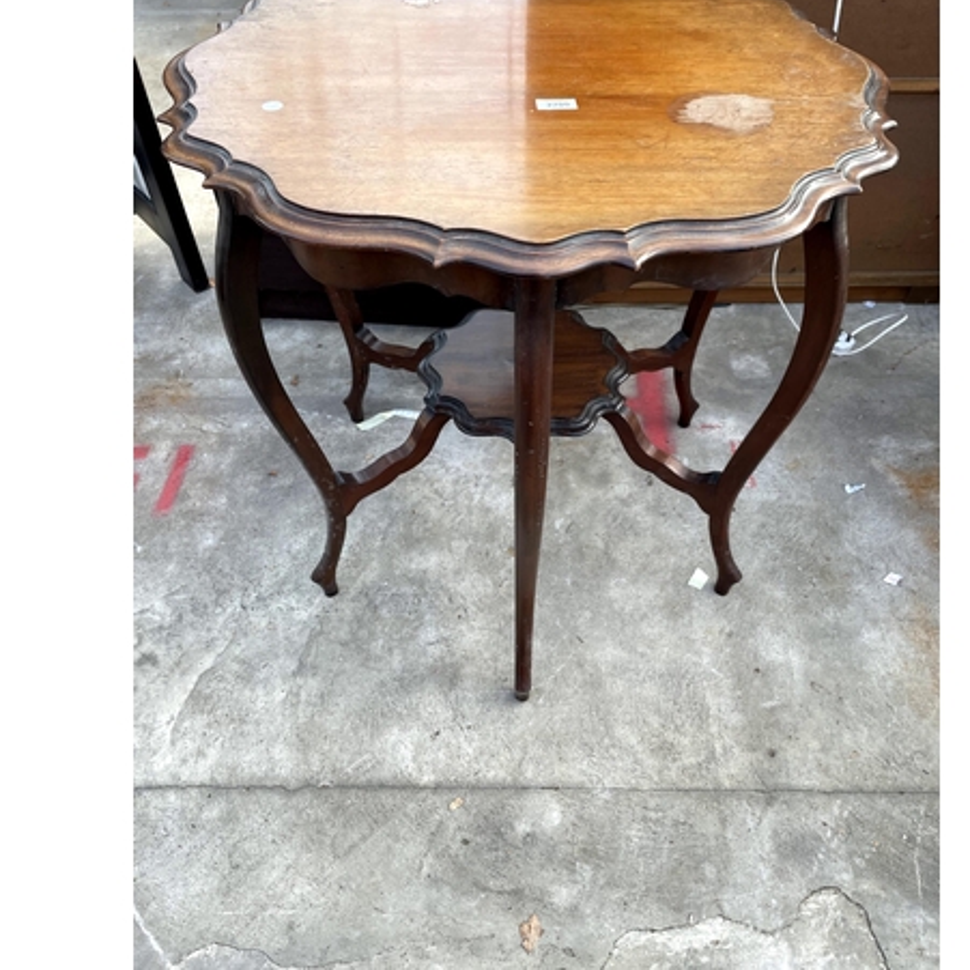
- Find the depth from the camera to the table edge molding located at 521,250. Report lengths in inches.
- Around 46.2 in
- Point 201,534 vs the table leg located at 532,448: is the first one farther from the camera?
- Yes
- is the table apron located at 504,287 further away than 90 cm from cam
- Yes
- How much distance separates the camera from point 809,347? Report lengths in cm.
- Around 149.1 cm
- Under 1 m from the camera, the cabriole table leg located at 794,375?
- No
